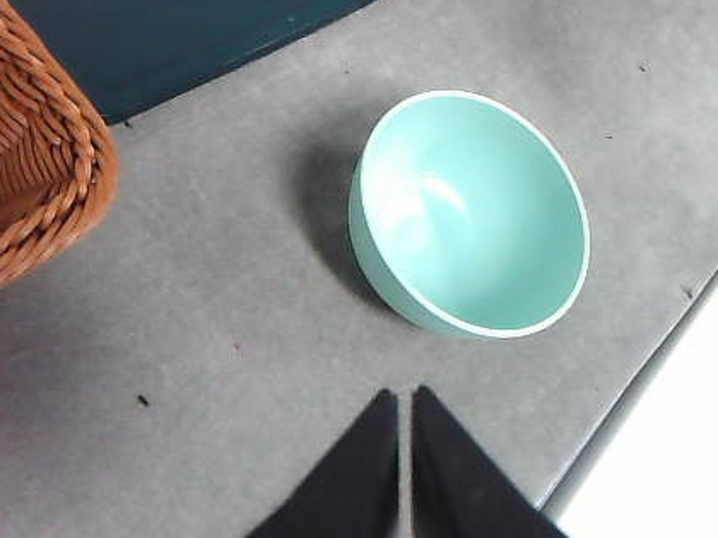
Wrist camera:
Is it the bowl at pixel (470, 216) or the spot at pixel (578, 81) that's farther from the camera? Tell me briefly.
Farther: the spot at pixel (578, 81)

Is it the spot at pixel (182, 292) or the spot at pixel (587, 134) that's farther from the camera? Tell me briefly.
Farther: the spot at pixel (587, 134)

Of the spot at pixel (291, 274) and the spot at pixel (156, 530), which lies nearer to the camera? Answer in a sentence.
That's the spot at pixel (156, 530).

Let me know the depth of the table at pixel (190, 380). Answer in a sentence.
The table at pixel (190, 380) sits about 33 cm away.

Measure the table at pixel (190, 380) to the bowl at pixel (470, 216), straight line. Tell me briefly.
Roughly 17 cm in a straight line.

